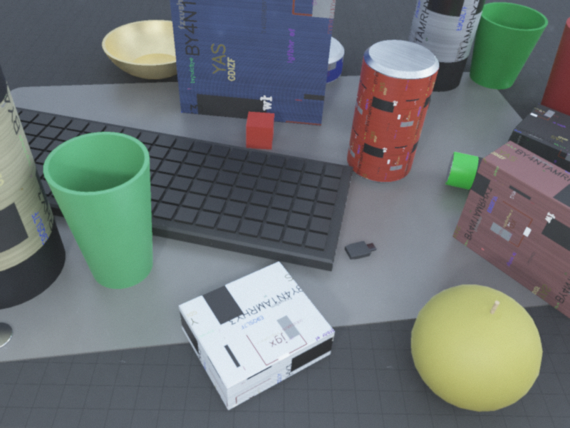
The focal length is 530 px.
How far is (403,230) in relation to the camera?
480mm

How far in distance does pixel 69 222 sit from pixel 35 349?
9.5 cm

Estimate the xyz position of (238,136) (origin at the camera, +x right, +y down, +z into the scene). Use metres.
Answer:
(-0.050, -0.083, 0.572)

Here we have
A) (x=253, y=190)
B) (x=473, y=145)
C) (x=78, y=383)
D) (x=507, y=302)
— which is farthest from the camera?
(x=473, y=145)

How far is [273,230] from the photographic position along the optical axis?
0.448 m

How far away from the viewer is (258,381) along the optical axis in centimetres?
34.8

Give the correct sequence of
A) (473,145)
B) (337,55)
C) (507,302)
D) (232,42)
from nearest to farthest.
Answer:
1. (507,302)
2. (232,42)
3. (473,145)
4. (337,55)

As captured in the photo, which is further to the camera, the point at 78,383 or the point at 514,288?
the point at 514,288

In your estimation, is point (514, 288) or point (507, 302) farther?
point (514, 288)

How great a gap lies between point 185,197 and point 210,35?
17.4 cm

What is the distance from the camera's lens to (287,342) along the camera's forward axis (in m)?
0.355

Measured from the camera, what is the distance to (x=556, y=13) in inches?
33.95

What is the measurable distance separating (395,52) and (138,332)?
12.46 inches

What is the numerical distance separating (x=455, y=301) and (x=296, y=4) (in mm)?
318

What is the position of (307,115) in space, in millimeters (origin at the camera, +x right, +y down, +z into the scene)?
(25, -109, 585)

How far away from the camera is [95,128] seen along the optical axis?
0.540 meters

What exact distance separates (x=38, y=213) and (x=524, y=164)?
366mm

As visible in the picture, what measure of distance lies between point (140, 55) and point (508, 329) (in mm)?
554

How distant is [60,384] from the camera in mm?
359

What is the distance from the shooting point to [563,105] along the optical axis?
595 mm

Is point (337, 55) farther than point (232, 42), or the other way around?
point (337, 55)

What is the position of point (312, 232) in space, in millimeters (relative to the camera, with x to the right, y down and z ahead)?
(23, 16, 448)

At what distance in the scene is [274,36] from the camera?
1.725 feet
